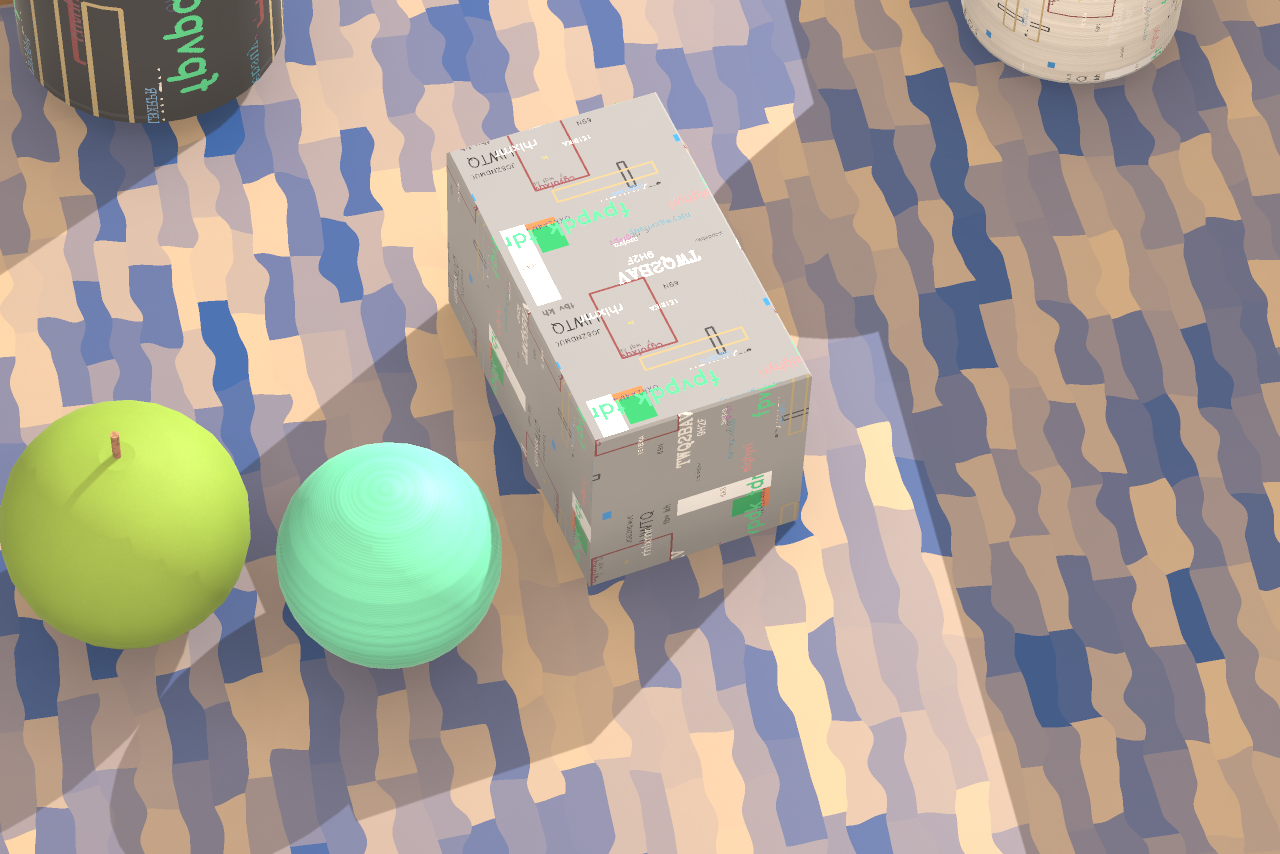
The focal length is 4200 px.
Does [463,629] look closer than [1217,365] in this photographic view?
Yes

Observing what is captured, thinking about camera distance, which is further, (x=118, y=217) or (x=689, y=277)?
(x=118, y=217)

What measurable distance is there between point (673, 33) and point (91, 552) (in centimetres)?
31.5

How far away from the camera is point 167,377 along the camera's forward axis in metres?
1.320

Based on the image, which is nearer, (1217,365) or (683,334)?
(683,334)

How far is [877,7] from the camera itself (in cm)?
142.4

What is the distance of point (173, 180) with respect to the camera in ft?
4.490

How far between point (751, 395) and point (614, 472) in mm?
46

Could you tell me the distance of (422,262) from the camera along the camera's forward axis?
1.351 metres

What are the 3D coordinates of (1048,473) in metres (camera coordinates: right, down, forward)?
(0.127, 0.014, 1.307)

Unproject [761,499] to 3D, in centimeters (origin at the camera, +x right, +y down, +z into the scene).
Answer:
(3.7, 2.2, 127.6)

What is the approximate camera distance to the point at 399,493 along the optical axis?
1.213m

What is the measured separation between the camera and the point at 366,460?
1223 millimetres

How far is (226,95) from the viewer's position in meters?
1.375

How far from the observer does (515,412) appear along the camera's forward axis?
1299mm

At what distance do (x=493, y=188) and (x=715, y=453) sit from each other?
0.355ft

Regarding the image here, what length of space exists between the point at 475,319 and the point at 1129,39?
245 millimetres
